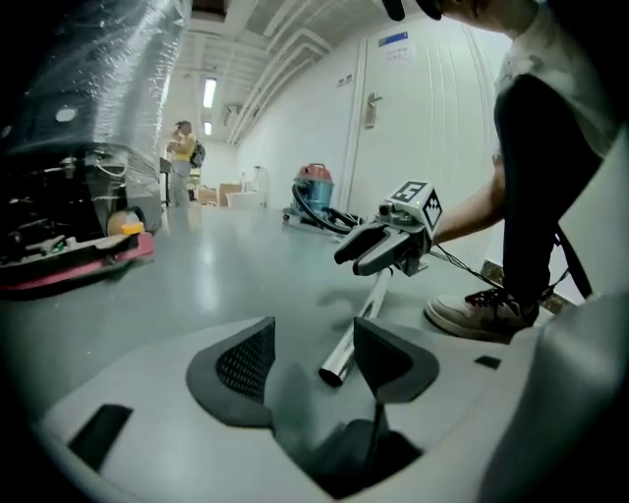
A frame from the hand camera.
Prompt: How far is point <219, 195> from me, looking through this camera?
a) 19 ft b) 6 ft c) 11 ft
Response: c) 11 ft

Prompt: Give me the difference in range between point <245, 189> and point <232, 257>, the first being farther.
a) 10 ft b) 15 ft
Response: a) 10 ft

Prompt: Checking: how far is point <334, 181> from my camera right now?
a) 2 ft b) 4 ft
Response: b) 4 ft

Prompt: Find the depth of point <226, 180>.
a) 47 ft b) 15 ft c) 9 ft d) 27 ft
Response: b) 15 ft

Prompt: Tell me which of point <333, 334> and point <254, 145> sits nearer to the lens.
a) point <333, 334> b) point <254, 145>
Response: a) point <333, 334>

